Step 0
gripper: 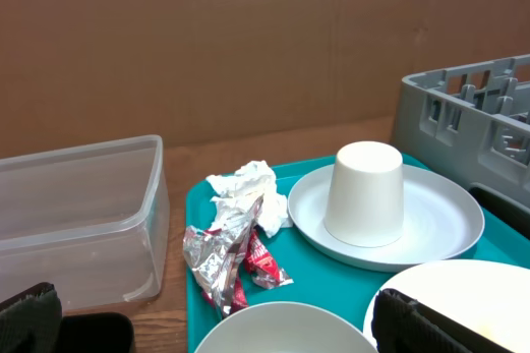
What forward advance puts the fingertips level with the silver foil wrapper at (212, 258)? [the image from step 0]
15.9cm
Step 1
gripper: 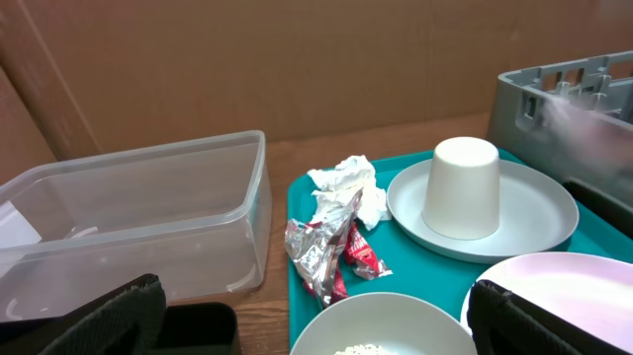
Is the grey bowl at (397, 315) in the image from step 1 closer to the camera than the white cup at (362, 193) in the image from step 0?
yep
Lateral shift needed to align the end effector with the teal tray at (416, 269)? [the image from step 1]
9.3cm to the right
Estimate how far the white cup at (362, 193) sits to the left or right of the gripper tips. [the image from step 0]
13.1cm to the right
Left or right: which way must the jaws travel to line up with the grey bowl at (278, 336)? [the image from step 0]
right
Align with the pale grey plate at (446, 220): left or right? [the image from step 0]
right
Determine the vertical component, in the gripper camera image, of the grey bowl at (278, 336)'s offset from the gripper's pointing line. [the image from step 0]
12.4cm down
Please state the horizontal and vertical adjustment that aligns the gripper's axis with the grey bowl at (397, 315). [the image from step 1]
5.7cm to the right / 11.4cm down
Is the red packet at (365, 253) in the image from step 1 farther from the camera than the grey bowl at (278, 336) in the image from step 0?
yep
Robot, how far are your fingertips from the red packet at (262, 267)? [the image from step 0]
21.5cm
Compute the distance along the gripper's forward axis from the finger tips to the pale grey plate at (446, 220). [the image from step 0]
21.8cm
